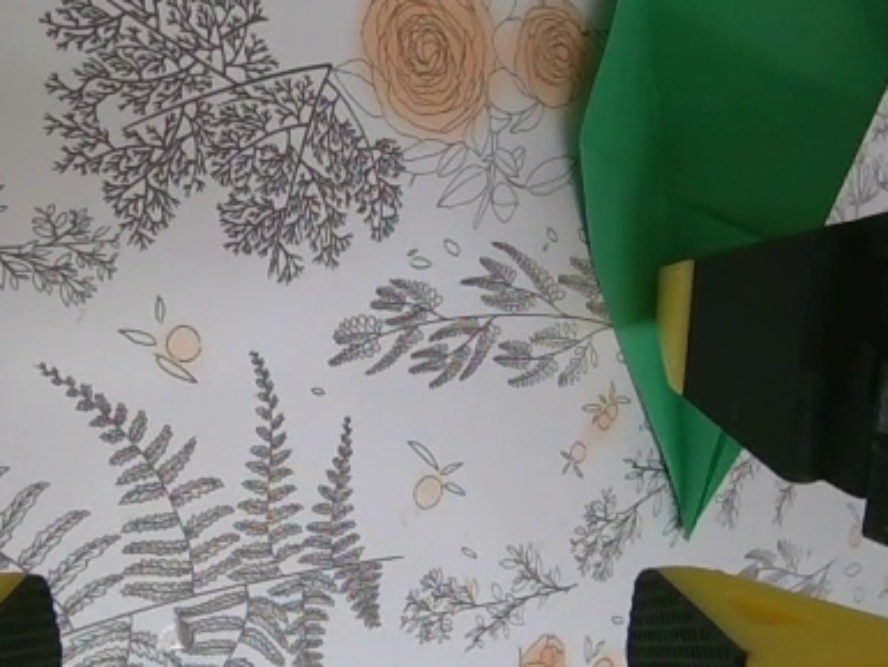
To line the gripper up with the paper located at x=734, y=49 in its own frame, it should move 11.0 cm right and 2.2 cm up.
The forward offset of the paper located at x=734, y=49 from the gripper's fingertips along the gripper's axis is 18.0 cm.
